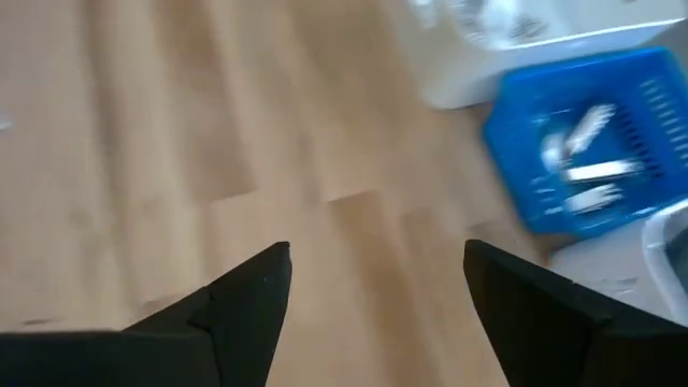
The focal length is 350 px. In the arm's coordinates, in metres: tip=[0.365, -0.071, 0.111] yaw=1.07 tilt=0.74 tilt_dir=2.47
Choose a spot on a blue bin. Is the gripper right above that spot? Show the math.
Blue bin: pixel (631, 80)
Going straight down, the gripper lands at: (338, 289)
Gap right in the picture: about 0.232 m
Gap up in the picture: about 0.164 m
Picture right, in the arm's axes = (cos(yaw), sin(yaw)) = (cos(1.07), sin(1.07)) = (0.480, 0.877)
Picture up, in the arm's axes = (-sin(yaw), cos(yaw)) = (-0.877, 0.480)
Move = gap right * picture right + gap up * picture up = 0.232 * (0.480, 0.877) + 0.164 * (-0.877, 0.480) = (-0.032, 0.282) m
New position = tip + move = (0.365, -0.071) + (-0.032, 0.282) = (0.333, 0.211) m
Distance to move = sqrt((-0.032)^2 + 0.282^2) = 0.284 m
Lined up (within 0.02 m)? 0.284 >= 0.02, so no
